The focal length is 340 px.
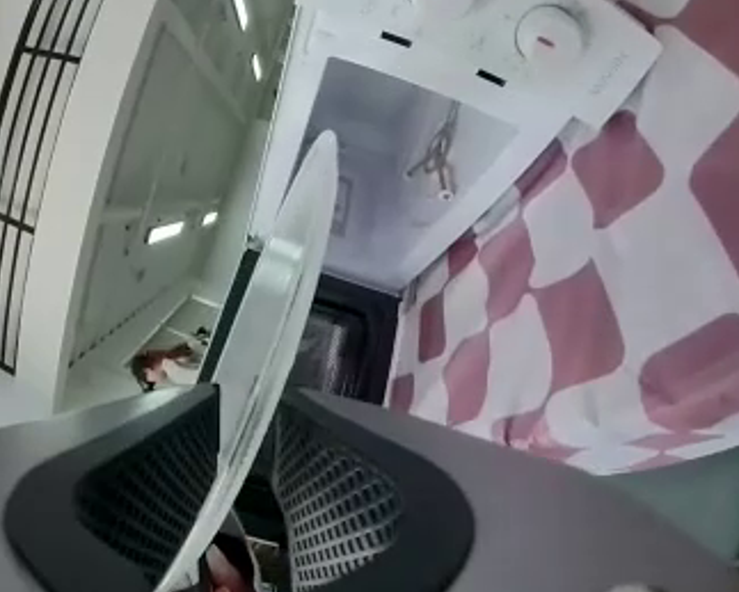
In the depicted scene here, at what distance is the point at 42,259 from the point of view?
5.771ft

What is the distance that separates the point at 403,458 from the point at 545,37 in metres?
0.249

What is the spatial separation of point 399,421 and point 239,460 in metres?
0.053

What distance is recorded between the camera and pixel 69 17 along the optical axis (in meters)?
1.320

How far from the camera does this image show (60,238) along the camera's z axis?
177.3 cm

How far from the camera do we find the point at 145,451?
0.220 ft

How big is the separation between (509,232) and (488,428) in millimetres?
193

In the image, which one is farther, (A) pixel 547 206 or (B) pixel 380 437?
(A) pixel 547 206

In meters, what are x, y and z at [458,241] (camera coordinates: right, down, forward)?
(0.118, -0.069, 0.463)

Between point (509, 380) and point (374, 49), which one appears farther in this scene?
point (509, 380)

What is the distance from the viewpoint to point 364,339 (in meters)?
0.522

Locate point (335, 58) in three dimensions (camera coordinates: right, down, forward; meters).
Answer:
(-0.016, -0.172, 0.217)

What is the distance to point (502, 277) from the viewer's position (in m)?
0.367

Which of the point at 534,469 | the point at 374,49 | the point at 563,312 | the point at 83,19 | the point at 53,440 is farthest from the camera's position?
the point at 83,19

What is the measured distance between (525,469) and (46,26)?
3.230m

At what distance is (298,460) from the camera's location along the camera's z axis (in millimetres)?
99

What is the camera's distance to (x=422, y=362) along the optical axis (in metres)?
0.471

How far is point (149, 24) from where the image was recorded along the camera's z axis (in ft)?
4.954

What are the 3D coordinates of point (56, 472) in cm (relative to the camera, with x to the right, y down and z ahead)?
(-5.6, 3.8, 4.7)

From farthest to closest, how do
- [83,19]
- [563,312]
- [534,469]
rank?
1. [83,19]
2. [563,312]
3. [534,469]

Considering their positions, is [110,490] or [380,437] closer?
[110,490]

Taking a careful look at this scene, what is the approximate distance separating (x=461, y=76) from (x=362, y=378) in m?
0.393

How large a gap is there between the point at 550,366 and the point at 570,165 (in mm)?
173
